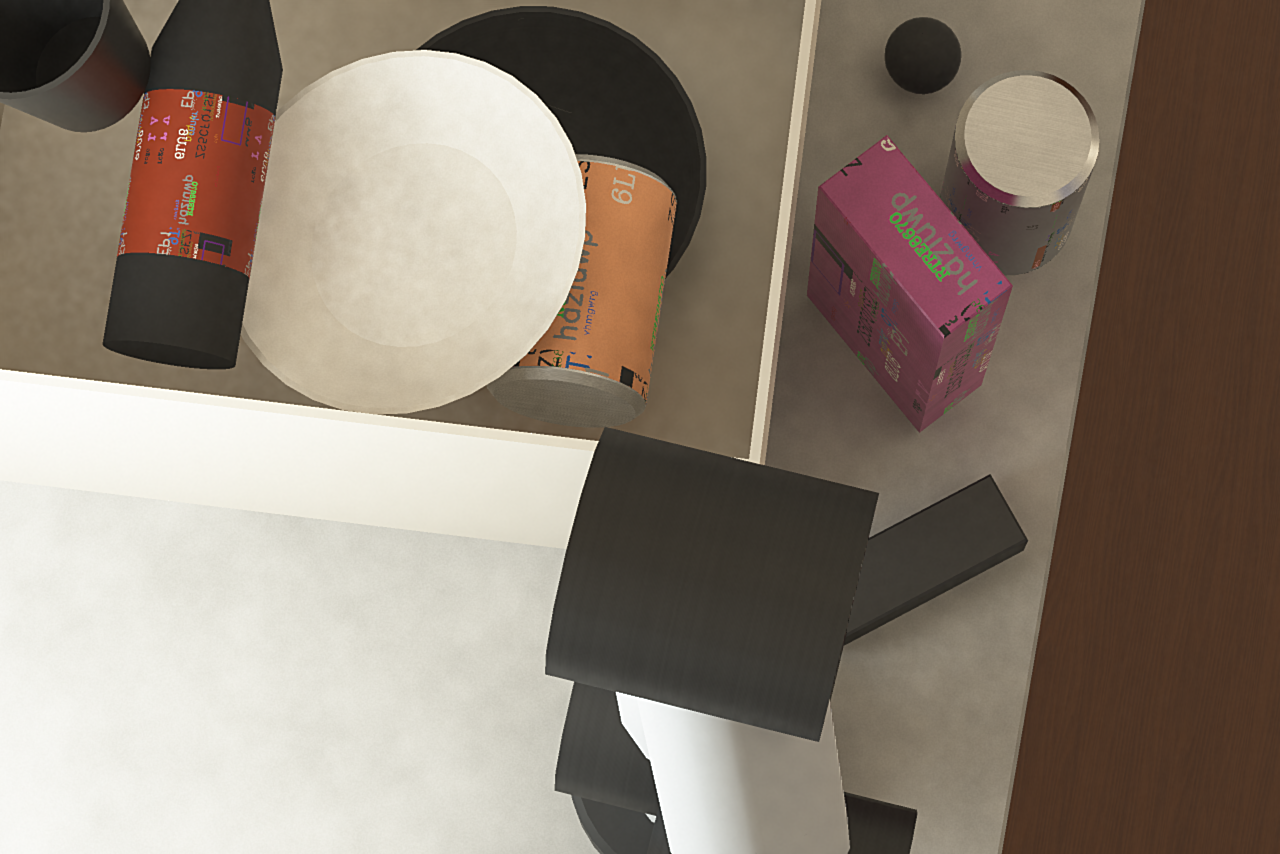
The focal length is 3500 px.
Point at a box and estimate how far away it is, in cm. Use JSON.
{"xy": [904, 283], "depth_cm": 152.4}
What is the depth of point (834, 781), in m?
1.378
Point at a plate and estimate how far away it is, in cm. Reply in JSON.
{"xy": [411, 232], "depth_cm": 161.2}
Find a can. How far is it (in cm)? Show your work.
Location: (1021, 167)
Edge pixels: (951, 147), (1083, 194)
Apparent span = sqrt((1083 - 951)^2 + (194 - 147)^2) = 140 px
True span: about 6.4 cm
Distance from the camera = focal length * true span / apparent span = 3500 * 6.4 / 140 = 160.0 cm
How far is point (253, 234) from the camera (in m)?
1.575
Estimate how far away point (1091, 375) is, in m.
2.538
